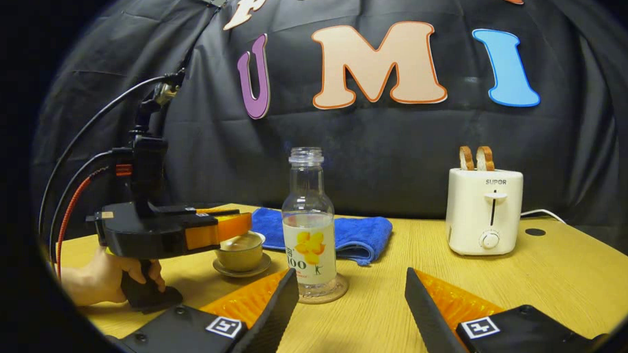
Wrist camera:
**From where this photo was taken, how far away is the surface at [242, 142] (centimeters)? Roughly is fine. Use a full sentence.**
The camera is separated from the surface at [242, 142] by 73 cm.

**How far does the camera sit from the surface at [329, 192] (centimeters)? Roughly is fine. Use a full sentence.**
From the lens, the surface at [329, 192] is about 66 cm away.

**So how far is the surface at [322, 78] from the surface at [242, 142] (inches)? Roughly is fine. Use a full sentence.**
The surface at [322, 78] and the surface at [242, 142] sit about 14 in from each other.

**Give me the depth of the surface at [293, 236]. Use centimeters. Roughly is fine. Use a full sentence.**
The surface at [293, 236] has a depth from the camera of 23 cm.

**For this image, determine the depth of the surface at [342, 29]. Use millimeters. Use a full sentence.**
The surface at [342, 29] sits 552 mm from the camera.

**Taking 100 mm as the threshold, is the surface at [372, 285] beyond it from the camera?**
yes

